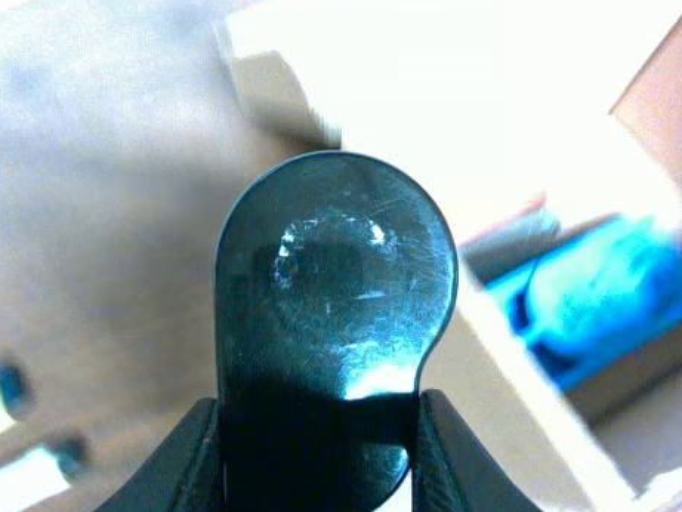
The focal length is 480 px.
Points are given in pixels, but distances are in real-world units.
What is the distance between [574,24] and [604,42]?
0.032 metres

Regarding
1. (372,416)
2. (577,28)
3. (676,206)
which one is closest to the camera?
(372,416)

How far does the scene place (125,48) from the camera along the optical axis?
12.06 inches

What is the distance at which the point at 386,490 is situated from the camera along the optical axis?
3.31 inches

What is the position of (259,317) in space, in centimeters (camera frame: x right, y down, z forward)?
(-1.4, 1.1, 8.2)

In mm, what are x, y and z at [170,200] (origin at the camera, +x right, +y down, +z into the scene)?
(-95, -31, 261)

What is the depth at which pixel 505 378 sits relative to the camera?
0.145 m

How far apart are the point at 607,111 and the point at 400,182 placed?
0.262 metres

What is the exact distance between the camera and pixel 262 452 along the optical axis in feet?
0.272

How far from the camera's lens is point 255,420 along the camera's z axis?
8.3cm

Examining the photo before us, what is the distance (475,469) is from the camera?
0.066 metres

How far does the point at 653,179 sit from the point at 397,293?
26.8 cm

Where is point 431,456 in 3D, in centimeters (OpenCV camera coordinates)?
(1.3, 2.9, 7.1)

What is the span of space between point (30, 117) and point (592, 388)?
34.4 cm

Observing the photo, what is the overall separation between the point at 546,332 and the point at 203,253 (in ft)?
0.557

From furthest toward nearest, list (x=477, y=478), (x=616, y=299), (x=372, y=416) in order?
(x=616, y=299) → (x=372, y=416) → (x=477, y=478)

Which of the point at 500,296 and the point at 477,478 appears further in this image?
the point at 500,296

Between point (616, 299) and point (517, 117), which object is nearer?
point (616, 299)

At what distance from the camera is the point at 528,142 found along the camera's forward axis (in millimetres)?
278

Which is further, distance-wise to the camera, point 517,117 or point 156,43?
point 156,43

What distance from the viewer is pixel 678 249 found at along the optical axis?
0.832ft

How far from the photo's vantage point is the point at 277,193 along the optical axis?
8.3 cm

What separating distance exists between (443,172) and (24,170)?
0.237 metres
